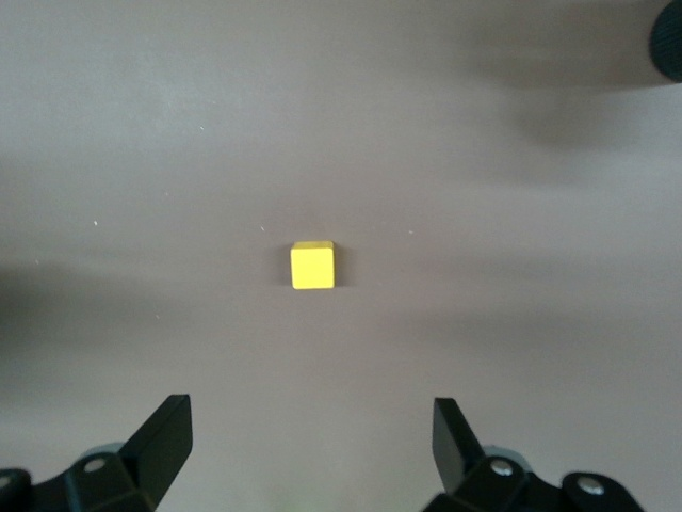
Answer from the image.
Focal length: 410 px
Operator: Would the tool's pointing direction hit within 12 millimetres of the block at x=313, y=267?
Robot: Nope
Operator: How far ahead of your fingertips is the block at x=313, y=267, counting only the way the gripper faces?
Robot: Approx. 33.1 centimetres
